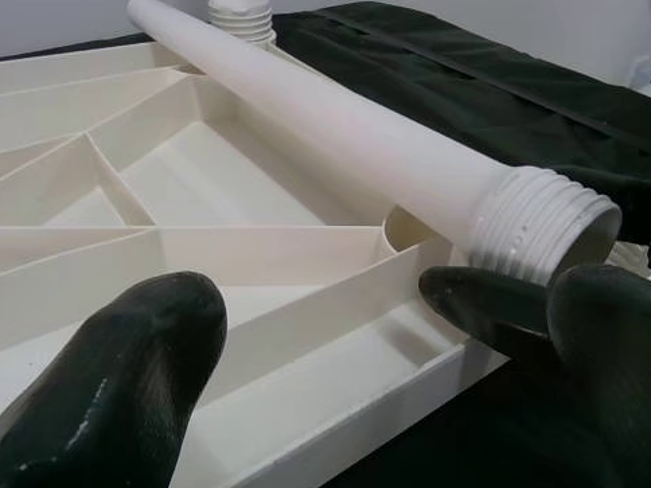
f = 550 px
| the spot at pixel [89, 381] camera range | 6 centimeters. |
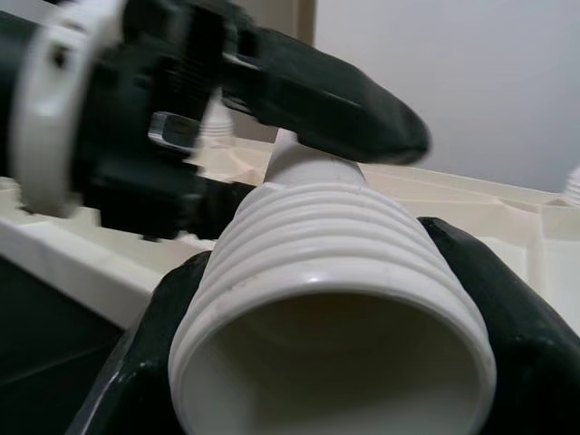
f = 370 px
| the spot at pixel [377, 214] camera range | 6 centimeters. |
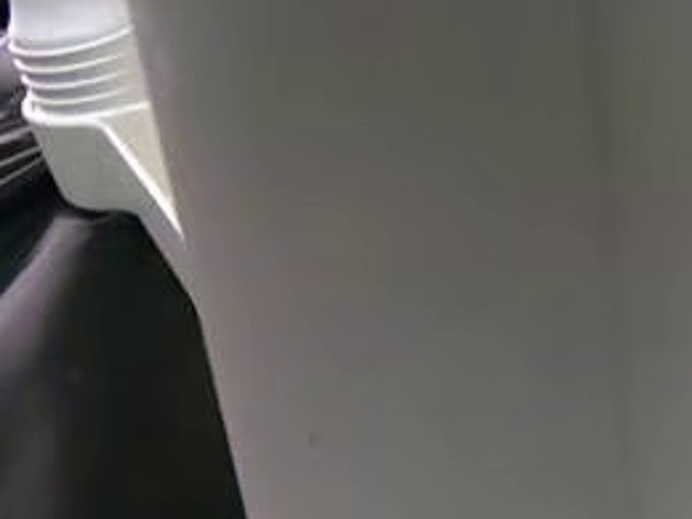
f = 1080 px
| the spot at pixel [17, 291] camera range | 32 centimeters. |
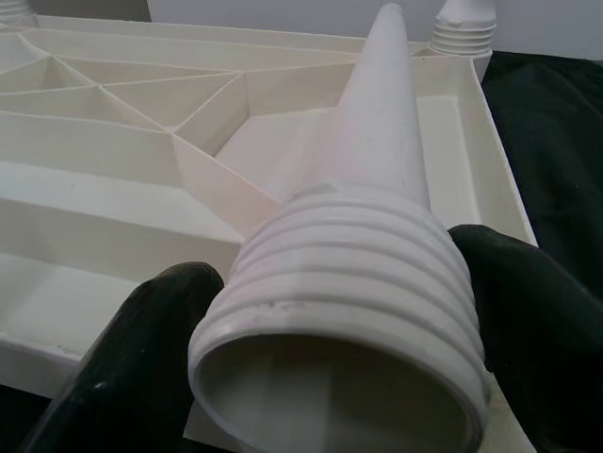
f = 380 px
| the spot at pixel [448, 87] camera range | 32 centimeters. |
